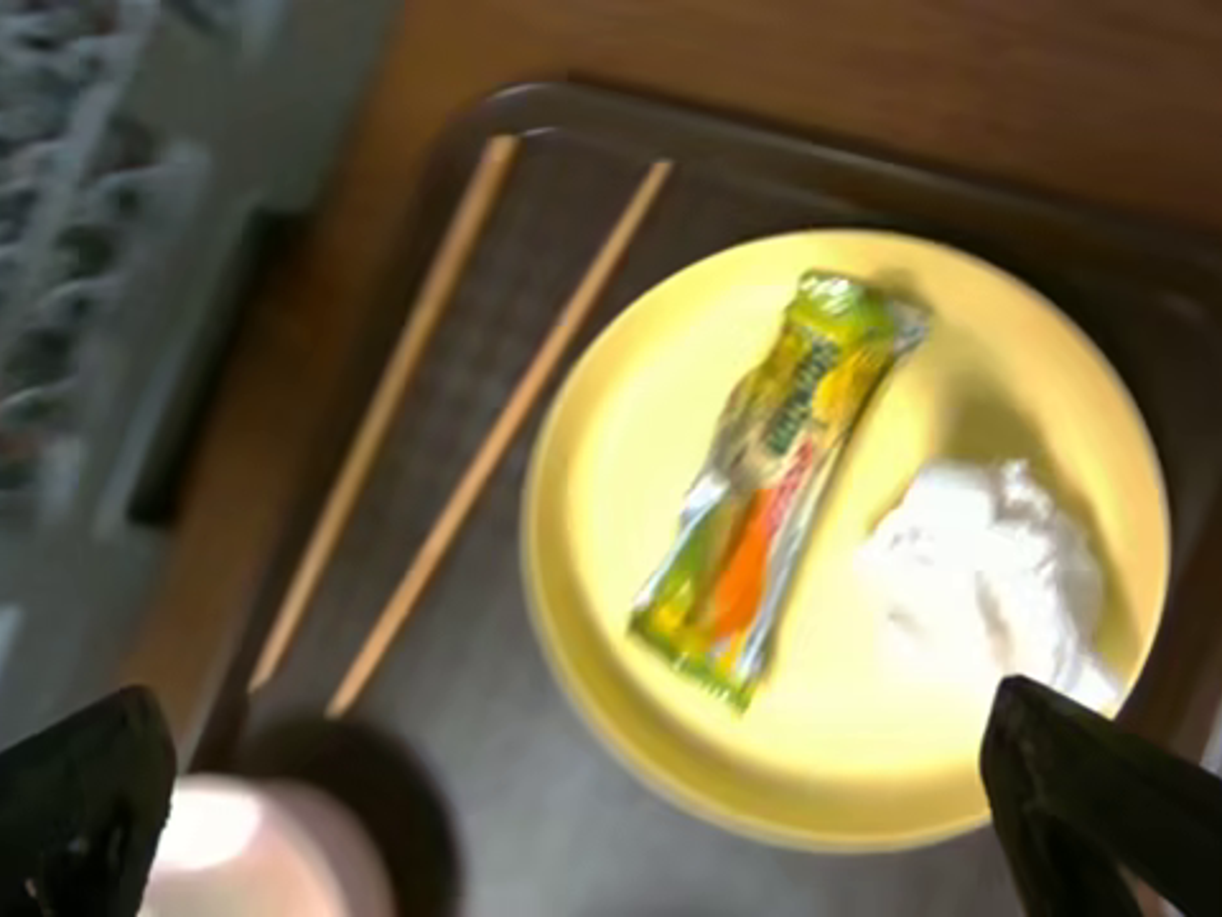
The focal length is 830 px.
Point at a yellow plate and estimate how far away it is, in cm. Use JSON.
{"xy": [836, 773], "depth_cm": 25.5}
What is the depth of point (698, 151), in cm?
29.7
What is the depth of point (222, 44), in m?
0.299
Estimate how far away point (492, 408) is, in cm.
31.6
